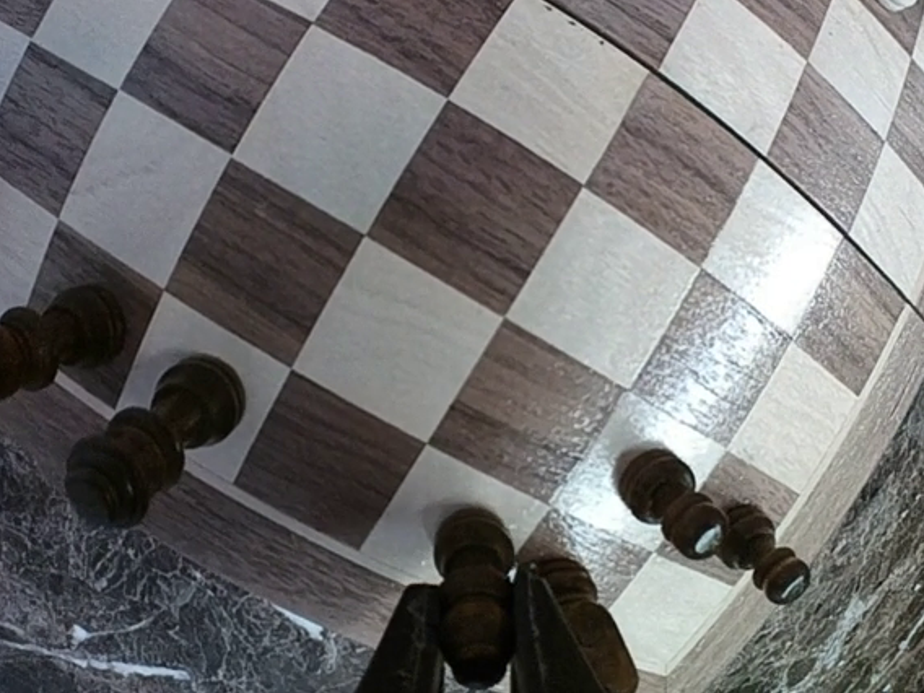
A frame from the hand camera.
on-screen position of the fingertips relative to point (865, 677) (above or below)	above
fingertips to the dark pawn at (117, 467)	0.07 metres
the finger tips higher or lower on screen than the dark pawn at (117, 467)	lower
